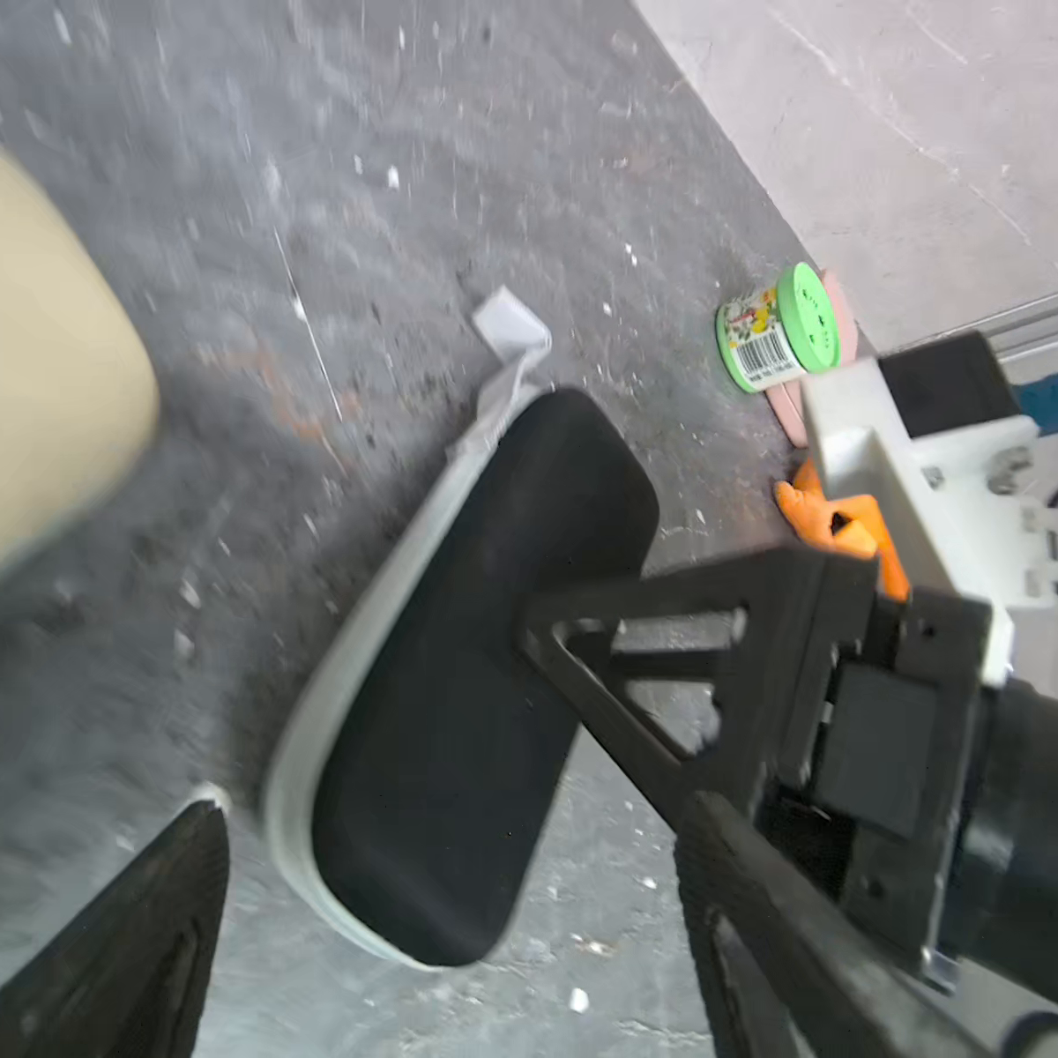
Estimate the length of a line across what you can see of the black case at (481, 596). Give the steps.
Actual size ≈ 16.8 cm
Edge pixels: (353, 942), (560, 388)
Apparent size = √((560 - 353)² + (942 - 388)²) = 591 px
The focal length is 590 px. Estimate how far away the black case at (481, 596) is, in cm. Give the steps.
Distance = focal length · actual size / apparent size = 590 · 16.8 / 591 = 16.8 cm
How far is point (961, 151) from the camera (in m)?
0.497
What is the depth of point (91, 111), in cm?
16.9
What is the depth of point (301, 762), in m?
0.148
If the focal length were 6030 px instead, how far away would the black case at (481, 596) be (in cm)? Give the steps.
Distance = focal length · actual size / apparent size = 6030 · 16.8 / 591 = 171.4 cm
